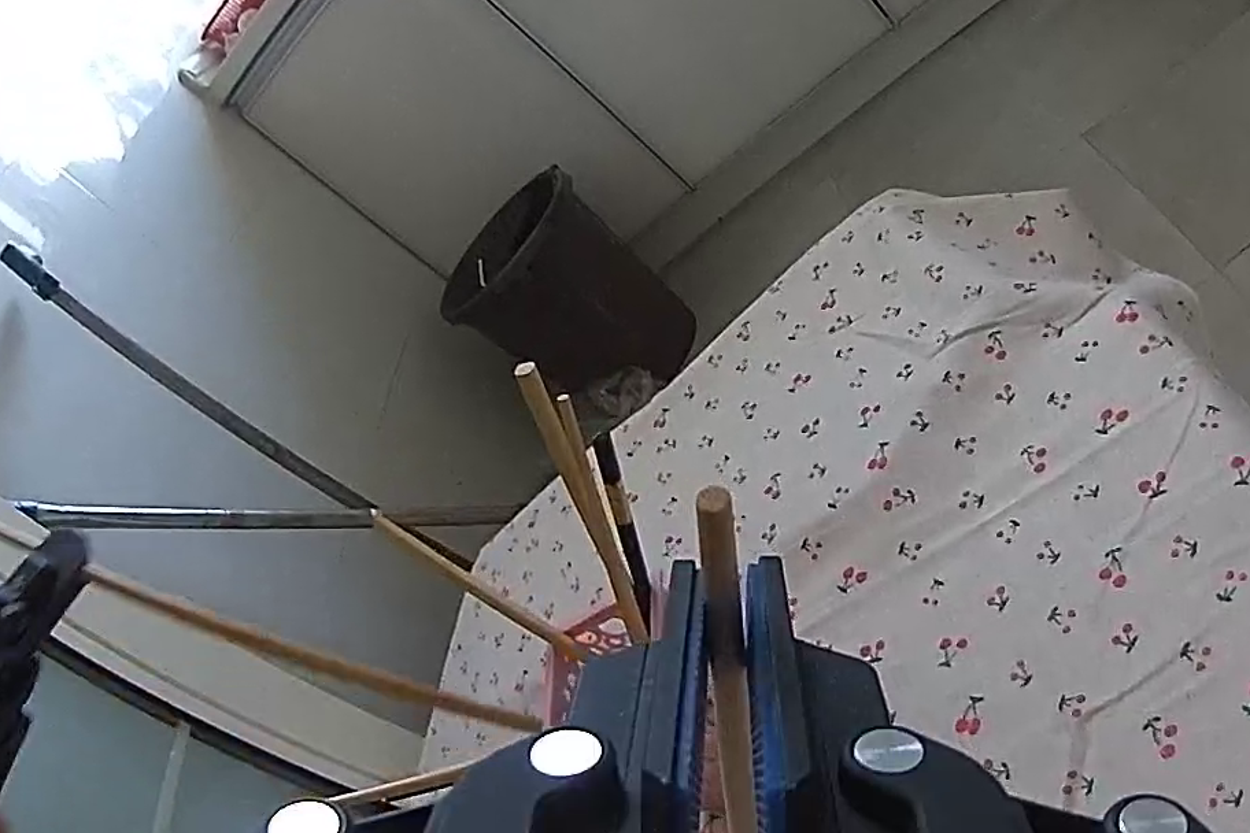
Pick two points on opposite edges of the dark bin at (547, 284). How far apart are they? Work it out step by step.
Physical size ≈ 21.6 cm
Edge pixels: (515, 357), (631, 251)
Apparent size = √((631 − 515)² + (357 − 251)²) = 157 px
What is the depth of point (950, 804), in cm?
6.4
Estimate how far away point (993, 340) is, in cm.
44.5
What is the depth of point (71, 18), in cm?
88.6
